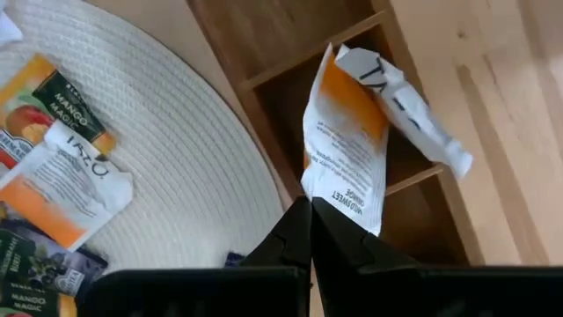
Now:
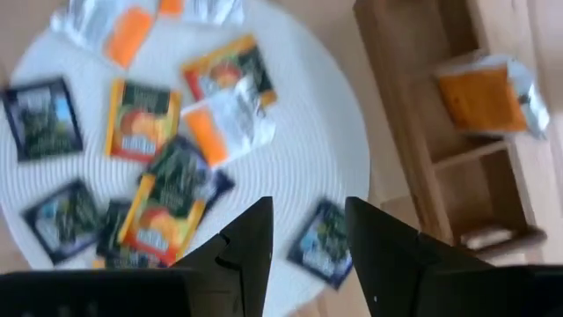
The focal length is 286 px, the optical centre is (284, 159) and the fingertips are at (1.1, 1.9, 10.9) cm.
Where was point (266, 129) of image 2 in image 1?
[116, 188]
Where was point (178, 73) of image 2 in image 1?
out of view
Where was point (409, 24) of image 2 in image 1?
out of view
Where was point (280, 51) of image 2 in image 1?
[95, 69]
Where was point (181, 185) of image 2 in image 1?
[37, 279]
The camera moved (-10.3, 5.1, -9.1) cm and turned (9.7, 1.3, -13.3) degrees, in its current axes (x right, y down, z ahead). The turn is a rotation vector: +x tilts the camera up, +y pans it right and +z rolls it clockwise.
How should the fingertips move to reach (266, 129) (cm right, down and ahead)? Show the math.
In image 1: (116, 188)
Lens distortion: small
Without the rotation = (116, 188) rotated by (-9.7, -1.3, 13.3) degrees = (96, 196)
Parallax in x = 96 - 266 = -170 px
Pixels from centre = 96 - 284 = -188 px
Depth = (focal length * move right - pixels from centre * move ahead) / parallax = (286 * (-10.3) - (-188) * (-9.1)) / (-170) = (-2945.8 - 1710.8) / (-170) = -4656.6 / (-170) = 27.4 cm
Right of the camera = (x - centre x) * depth / focal length = (266 - 284) * 27.4 / 286 = -1.7 cm
Down from the camera = (y - centre y) * depth / focal length = (129 - 159) * 27.4 / 286 = -2.9 cm
Offset = (right, down, depth) - fingertips = (-1.7, -2.9, 27.4) - (1.1, 1.9, 10.9) = (-2.8, -4.8, 16.5) cm
Between the fingers? no
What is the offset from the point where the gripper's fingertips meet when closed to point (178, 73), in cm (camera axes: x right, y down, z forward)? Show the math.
In image 1: out of view, so can't triangulate
Estimated depth: about 27.4 cm
Right of the camera: about -10.3 cm
Down from the camera: about -8.3 cm
Offset = (right, down, depth) - fingertips = (-10.3, -8.3, 27.4) - (1.1, 1.9, 10.9) = (-11.4, -10.2, 16.5) cm
Between the fingers? no
